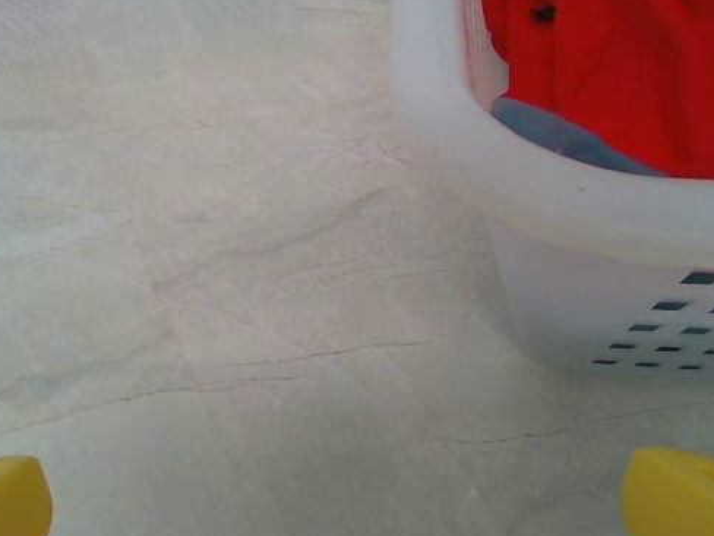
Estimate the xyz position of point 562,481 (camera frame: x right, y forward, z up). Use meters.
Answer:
(0.054, 0.155, -0.056)

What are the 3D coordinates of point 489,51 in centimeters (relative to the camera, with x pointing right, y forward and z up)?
(5.8, 25.6, 9.5)

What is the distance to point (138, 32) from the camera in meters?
0.32

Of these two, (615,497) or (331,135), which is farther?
(331,135)

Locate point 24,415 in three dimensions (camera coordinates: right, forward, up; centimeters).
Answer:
(-10.4, 17.3, -4.6)

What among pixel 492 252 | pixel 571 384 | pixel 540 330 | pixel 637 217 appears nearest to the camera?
pixel 637 217

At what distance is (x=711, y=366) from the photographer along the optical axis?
0.513 ft

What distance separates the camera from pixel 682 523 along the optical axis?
82 millimetres

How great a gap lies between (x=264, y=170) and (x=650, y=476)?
18.6 cm

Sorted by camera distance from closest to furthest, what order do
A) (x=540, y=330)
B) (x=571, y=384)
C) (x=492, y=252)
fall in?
(x=540, y=330)
(x=571, y=384)
(x=492, y=252)

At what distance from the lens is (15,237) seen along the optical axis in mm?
222

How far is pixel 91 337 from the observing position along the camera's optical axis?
0.19 m

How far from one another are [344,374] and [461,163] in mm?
104

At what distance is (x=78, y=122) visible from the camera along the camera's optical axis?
0.27 m

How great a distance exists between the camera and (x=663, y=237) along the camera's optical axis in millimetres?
81

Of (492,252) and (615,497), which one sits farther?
(492,252)

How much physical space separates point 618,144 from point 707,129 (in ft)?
0.08

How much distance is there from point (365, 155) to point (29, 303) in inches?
5.56

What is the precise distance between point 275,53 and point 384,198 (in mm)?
123

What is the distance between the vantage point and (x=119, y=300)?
200 mm

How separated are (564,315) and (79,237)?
181 mm

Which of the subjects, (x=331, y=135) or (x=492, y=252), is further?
(x=331, y=135)

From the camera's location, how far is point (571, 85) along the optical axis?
0.709ft
